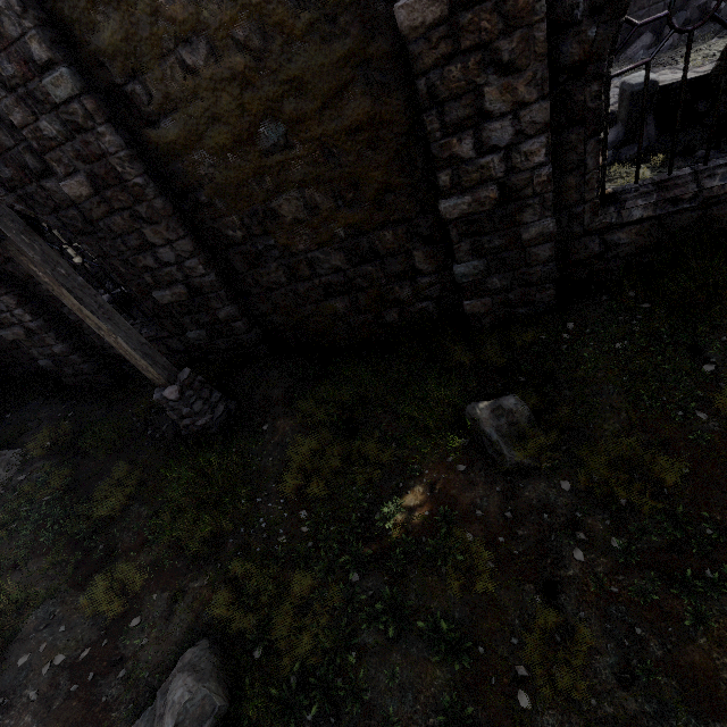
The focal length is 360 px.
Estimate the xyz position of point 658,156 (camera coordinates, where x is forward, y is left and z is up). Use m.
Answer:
(7.38, -5.98, 4.21)

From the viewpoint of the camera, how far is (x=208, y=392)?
6.30 meters

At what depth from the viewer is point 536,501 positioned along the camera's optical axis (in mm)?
4266

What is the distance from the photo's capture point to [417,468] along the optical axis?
16.6 ft

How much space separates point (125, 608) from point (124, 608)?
0.02 m

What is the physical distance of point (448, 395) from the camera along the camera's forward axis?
5.16 m

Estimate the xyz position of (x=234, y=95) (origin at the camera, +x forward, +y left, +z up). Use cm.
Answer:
(462, 164, 340)

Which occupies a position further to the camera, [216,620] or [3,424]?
[3,424]

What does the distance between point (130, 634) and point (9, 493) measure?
442 cm

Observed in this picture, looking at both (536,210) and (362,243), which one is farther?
(362,243)

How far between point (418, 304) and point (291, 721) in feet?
18.2

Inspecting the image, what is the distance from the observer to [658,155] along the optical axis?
7.39m

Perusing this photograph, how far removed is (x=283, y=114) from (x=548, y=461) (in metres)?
5.43

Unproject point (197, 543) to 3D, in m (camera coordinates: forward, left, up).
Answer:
(4.96, 2.27, -2.46)

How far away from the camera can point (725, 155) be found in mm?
6809

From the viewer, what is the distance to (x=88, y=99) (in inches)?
184

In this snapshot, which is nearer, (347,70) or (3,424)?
(347,70)

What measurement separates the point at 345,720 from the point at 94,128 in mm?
7504

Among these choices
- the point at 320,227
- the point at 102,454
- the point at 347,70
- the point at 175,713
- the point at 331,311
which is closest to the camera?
the point at 175,713

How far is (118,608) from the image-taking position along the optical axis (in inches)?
184

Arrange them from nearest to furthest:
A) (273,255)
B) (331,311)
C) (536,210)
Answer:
(536,210)
(273,255)
(331,311)

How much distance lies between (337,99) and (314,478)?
15.8 feet

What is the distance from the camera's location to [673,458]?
3.84 m
